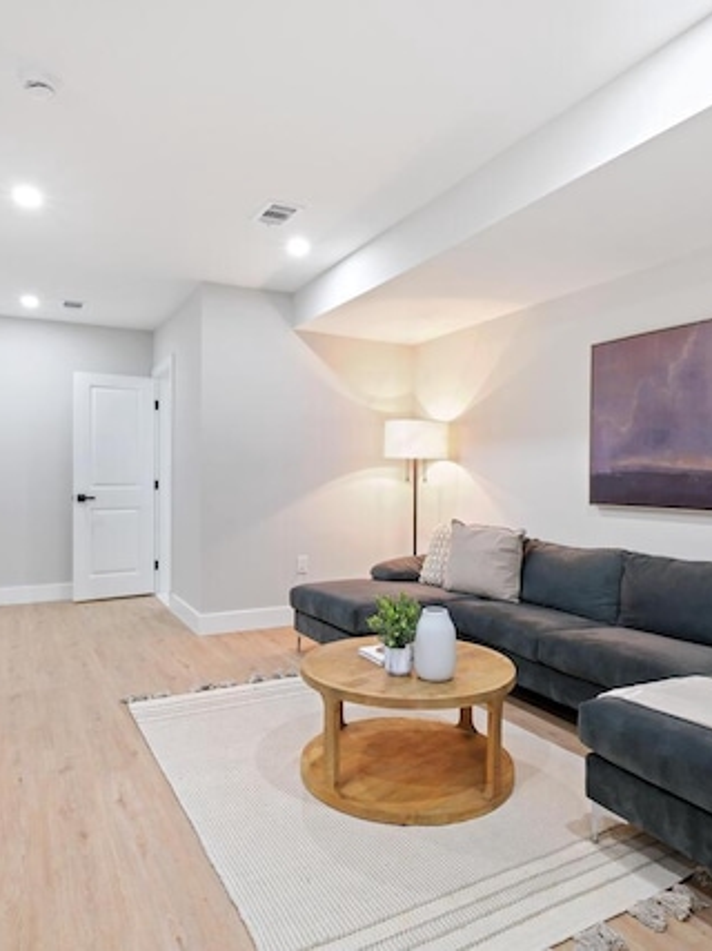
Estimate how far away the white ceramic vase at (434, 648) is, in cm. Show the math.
Opposite edges: (434, 605), (434, 682)
Actual span ≈ 28.0 cm
Span in the image = 682 - 605 = 77 px
Focal length ≈ 660 px
Depth = focal length · actual span / span in the image = 660 · 28.0 / 77 = 240.0 cm
